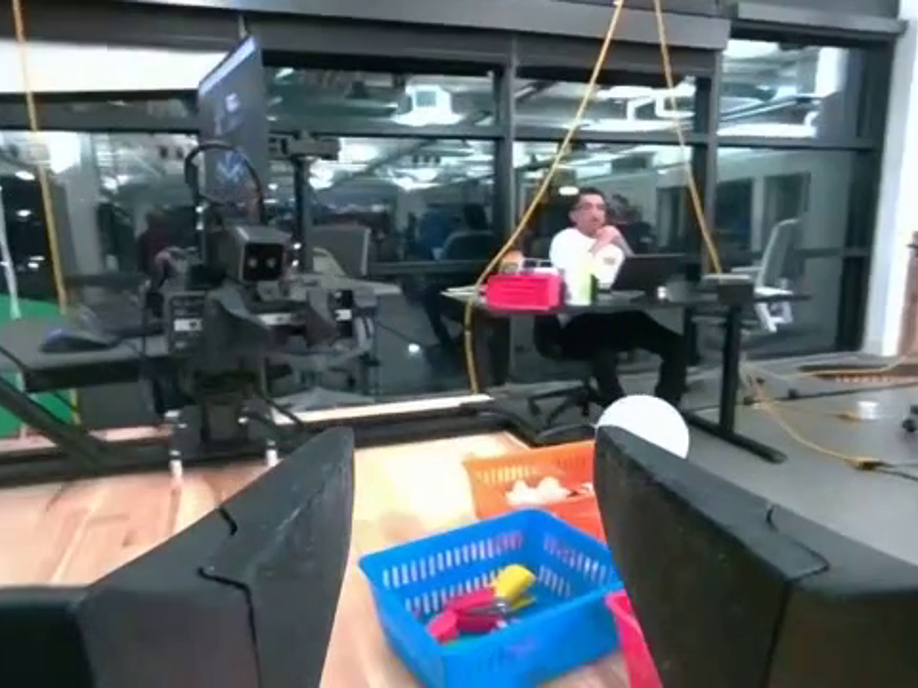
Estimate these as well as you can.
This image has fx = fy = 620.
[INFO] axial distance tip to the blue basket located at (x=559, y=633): 182 mm
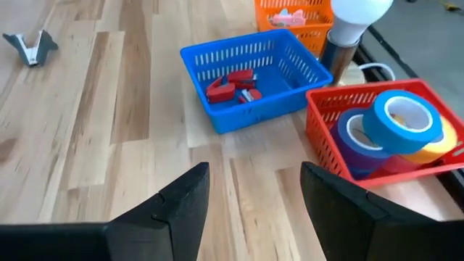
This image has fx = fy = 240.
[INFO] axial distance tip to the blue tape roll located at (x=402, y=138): 94 mm
